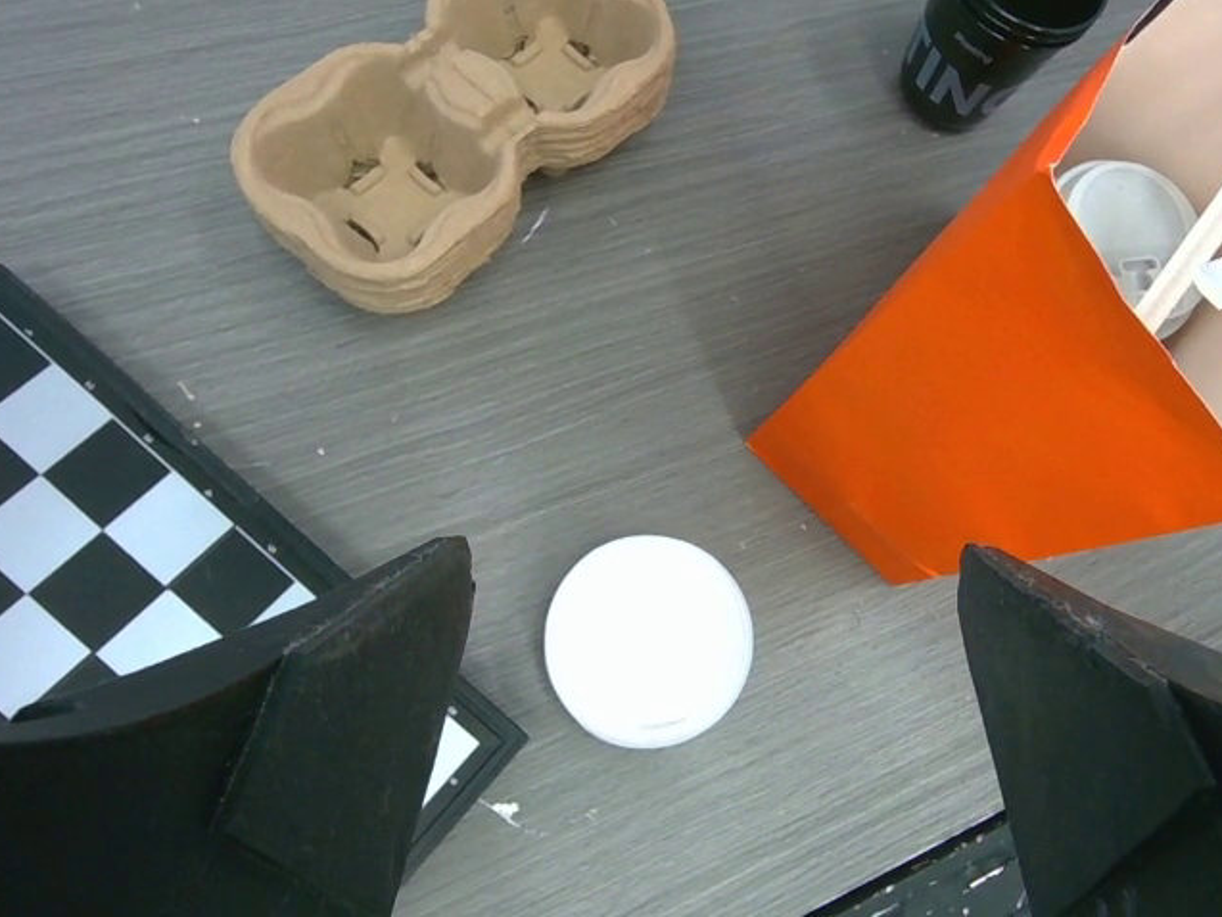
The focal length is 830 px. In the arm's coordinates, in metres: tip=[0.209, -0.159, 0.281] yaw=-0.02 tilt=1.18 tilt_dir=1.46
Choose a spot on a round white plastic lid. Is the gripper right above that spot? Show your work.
Round white plastic lid: pixel (651, 634)
Going straight down, the gripper lands at: (602, 650)
Offset right in the image ~ 0.021 m
Offset up in the image ~ 0.007 m
Image right, in the arm's axes = (cos(yaw), sin(yaw)) = (cos(-0.02), sin(-0.02)) = (1.000, -0.020)
Image up, in the arm's axes = (-sin(yaw), cos(yaw)) = (0.020, 1.000)
Move = offset right * image right + offset up * image up = 0.021 * (1.000, -0.020) + 0.007 * (0.020, 1.000) = (0.021, 0.007) m
New position = tip + move = (0.209, -0.159) + (0.021, 0.007) = (0.230, -0.152) m
Distance to move = sqrt(0.021**2 + 0.007**2) = 0.022 m
Lined up (within 0.02 m)? 0.022 >= 0.02, so no
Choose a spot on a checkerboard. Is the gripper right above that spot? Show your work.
Checkerboard: pixel (102, 553)
Going straight down, the gripper lands at: (602, 650)
Offset right in the image ~ -0.209 m
Offset up in the image ~ 0.037 m
Image right, in the arm's axes = (cos(yaw), sin(yaw)) = (cos(-0.02), sin(-0.02)) = (1.000, -0.020)
Image up, in the arm's axes = (-sin(yaw), cos(yaw)) = (0.020, 1.000)
Move = offset right * image right + offset up * image up = -0.209 * (1.000, -0.020) + 0.037 * (0.020, 1.000) = (-0.208, 0.041) m
New position = tip + move = (0.209, -0.159) + (-0.208, 0.041) = (0.001, -0.118) m
Distance to move = sqrt((-0.208)**2 + 0.041**2) = 0.212 m
Lined up (within 0.02 m)? 0.212 >= 0.02, so no
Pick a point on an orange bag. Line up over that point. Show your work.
Orange bag: pixel (1000, 423)
Going straight down, the gripper lands at: (602, 650)
Offset right in the image ~ 0.113 m
Offset up in the image ~ 0.064 m
Image right, in the arm's axes = (cos(yaw), sin(yaw)) = (cos(-0.02), sin(-0.02)) = (1.000, -0.020)
Image up, in the arm's axes = (-sin(yaw), cos(yaw)) = (0.020, 1.000)
Move = offset right * image right + offset up * image up = 0.113 * (1.000, -0.020) + 0.064 * (0.020, 1.000) = (0.114, 0.062) m
New position = tip + move = (0.209, -0.159) + (0.114, 0.062) = (0.323, -0.097) m
Distance to move = sqrt(0.114**2 + 0.062**2) = 0.130 m
Lined up to begin with (within 0.02 m)? 0.130 >= 0.02, so no
